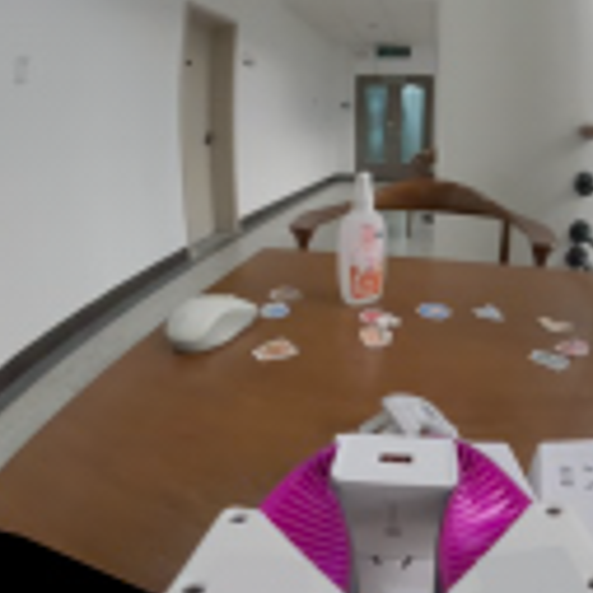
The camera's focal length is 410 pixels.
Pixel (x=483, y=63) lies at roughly 122.6 cm from the camera.
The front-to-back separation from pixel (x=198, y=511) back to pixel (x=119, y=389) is 12.1 cm.
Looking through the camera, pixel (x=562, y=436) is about 23.3 cm away.
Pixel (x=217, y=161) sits 364.0 cm from the camera.
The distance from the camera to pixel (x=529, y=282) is 50.1 cm.
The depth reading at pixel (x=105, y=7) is 172.3 cm.
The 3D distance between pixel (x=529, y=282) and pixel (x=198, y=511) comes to 50.1 cm.
